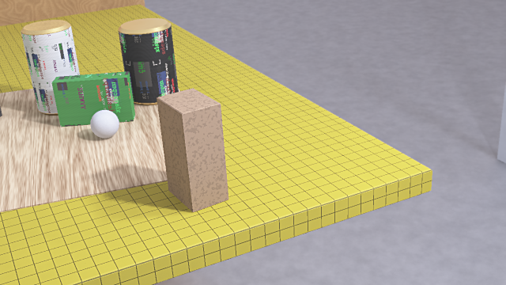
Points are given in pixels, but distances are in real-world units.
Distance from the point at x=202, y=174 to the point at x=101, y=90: 28 cm
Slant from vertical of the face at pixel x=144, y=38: 0 degrees
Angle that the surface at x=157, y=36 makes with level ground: 89 degrees
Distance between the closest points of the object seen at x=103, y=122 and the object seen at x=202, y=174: 16 cm
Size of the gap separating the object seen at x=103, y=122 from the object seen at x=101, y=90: 3 cm
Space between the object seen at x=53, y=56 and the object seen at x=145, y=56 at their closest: 6 cm
